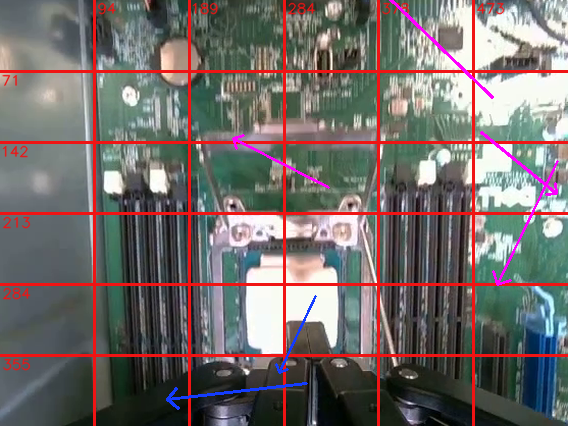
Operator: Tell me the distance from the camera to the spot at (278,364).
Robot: Around 4.4 in
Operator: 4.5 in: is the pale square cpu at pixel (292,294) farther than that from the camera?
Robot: Yes
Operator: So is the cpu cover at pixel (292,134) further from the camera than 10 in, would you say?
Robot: No
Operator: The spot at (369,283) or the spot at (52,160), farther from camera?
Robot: The spot at (369,283)
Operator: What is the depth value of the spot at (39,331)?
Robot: Around 5.7 in
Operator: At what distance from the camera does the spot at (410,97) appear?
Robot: Around 7.2 in
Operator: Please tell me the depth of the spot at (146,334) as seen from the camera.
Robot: Around 7.6 in
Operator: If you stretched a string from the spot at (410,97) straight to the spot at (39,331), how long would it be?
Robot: Around 7.1 in
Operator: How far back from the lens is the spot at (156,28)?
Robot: Around 7.2 in
